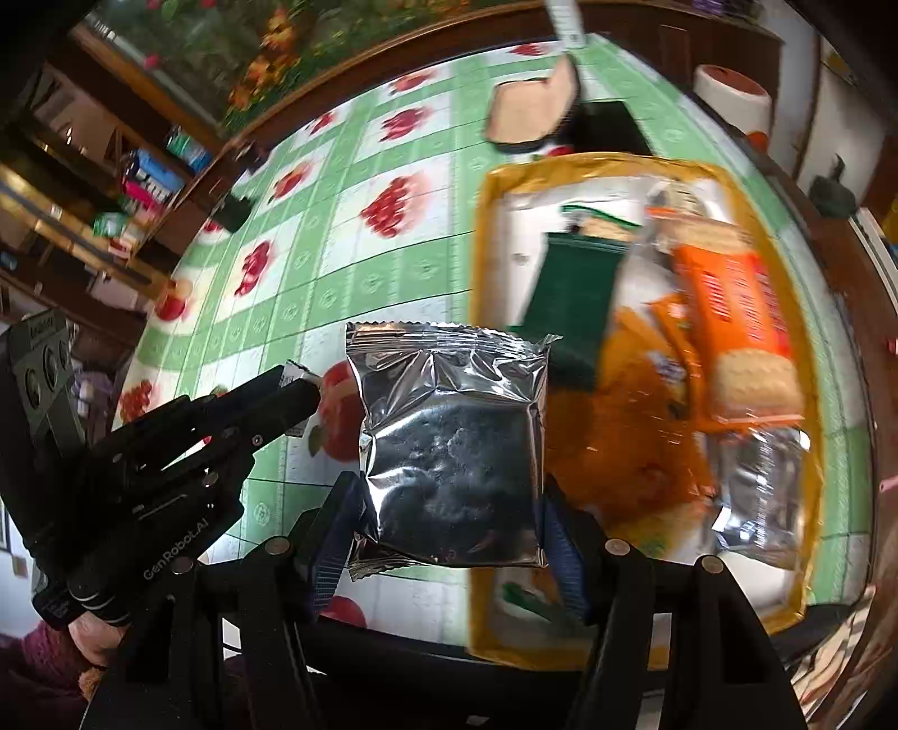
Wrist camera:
With two side-by-side cameras at this spot, which would have the bigger pixel offset between views: the silver foil packet near (449,448) or the dark green packet near (572,292)? Answer: The silver foil packet.
To stop the orange biscuit pack from being pushed sideways into the dark green packet near (572,292), which side of the orange biscuit pack should a stopper go on, left or right, as the camera sees it? Answer: Left.
If a plate must go to the left of both the orange biscuit pack and the dark green packet near (572,292) in the image, which one must it go beside, the orange biscuit pack or the dark green packet near (572,292)? Answer: The dark green packet.
If you scatter-plot the objects' pixel coordinates on matplotlib's default y-up axes without inverting them, which of the silver foil packet near (449,448) or the orange biscuit pack is plotted higher? Answer: The silver foil packet.
If the dark green packet near (572,292) were picked up and set down right beside the orange biscuit pack, would it have moved mostly toward the camera or away from the camera? Answer: Toward the camera.
